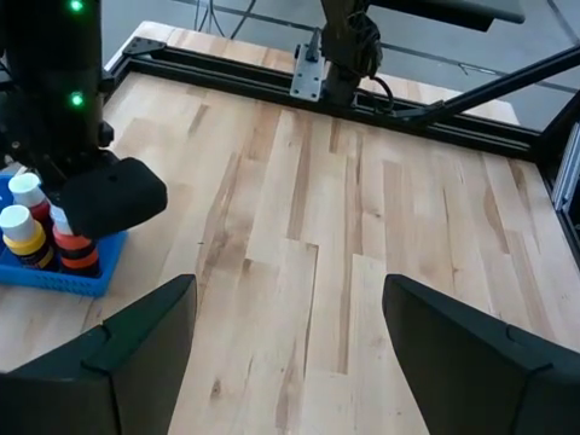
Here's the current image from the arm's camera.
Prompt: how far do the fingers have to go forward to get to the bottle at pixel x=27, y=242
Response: 23.3 centimeters.

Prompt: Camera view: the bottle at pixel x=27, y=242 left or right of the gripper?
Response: Left.

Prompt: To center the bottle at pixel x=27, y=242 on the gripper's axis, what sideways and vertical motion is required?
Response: Left: 22.3 centimeters and down: 8.5 centimeters.

